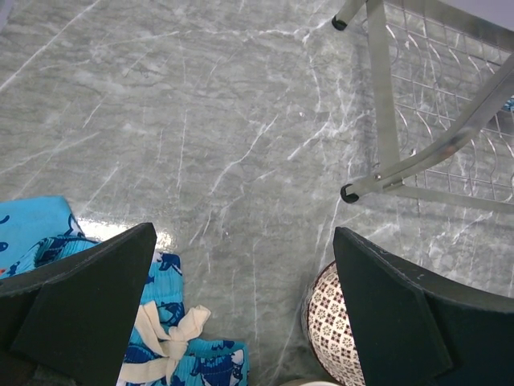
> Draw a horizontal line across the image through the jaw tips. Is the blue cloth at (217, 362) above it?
no
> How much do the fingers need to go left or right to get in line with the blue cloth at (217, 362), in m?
0.026 meters left
